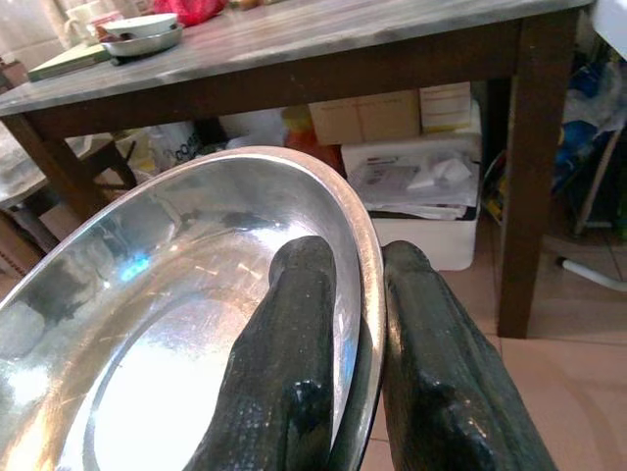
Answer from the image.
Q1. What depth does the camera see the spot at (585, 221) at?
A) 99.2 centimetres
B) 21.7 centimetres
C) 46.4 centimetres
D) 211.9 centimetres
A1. A) 99.2 centimetres

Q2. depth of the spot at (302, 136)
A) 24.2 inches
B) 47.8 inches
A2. B) 47.8 inches

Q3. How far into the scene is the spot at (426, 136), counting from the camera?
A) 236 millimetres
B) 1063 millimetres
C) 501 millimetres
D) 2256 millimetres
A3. B) 1063 millimetres

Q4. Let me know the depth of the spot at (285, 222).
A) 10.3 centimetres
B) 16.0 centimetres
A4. B) 16.0 centimetres

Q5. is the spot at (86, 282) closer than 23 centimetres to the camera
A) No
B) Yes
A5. B) Yes

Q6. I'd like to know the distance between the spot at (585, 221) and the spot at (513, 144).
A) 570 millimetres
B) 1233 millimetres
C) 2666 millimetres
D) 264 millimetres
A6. A) 570 millimetres

